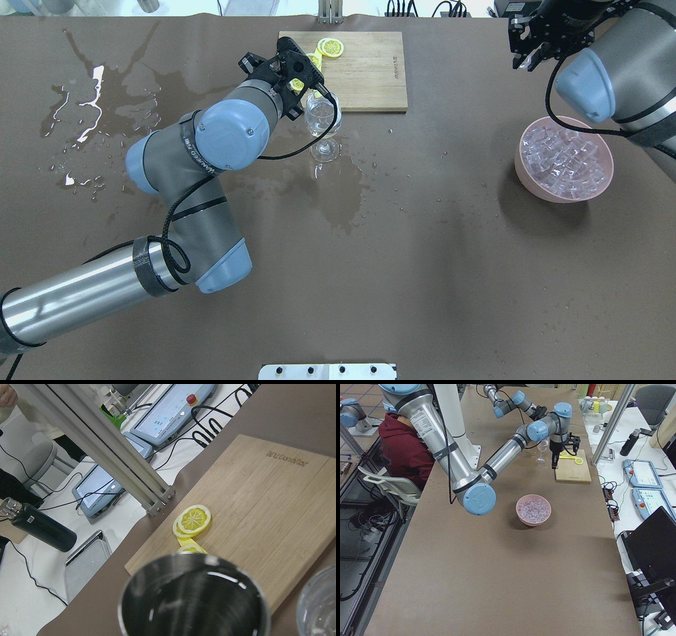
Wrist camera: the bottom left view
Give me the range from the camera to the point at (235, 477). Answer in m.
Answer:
0.464 m
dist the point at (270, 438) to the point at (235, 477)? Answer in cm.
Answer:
10.4 cm
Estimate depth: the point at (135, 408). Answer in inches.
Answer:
43.6 in
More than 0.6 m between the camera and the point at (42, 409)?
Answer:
No
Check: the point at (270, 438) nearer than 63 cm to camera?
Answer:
Yes
